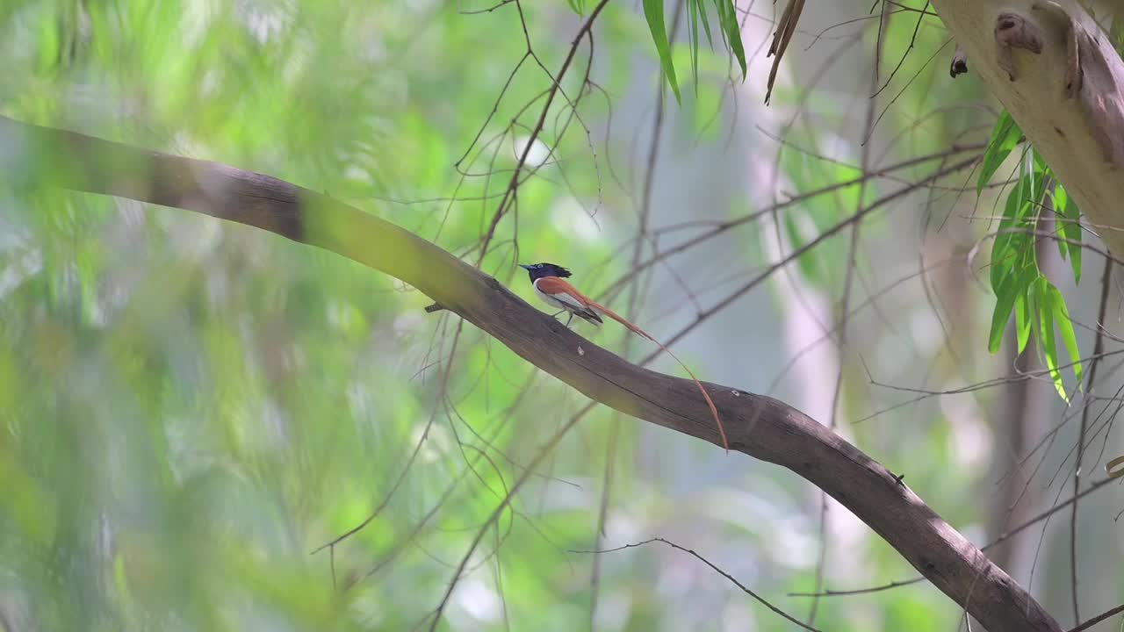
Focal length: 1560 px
Question: What would the green leaf near (x=1048, y=334) measure tip to tip?
A. 29 cm
B. 14 cm
Answer: B.

Question: Would the green leaf near (x=1048, y=334) make it through a 3 cm-wide passage?
A. Yes
B. No
Answer: A.

Question: How far back from the lens is the green leaf near (x=1048, y=334)?
A. 366 cm
B. 174 cm
Answer: B.

Question: Range to the hanging leaf near (x=1068, y=229)?
A. 281 cm
B. 170 cm
Answer: B.

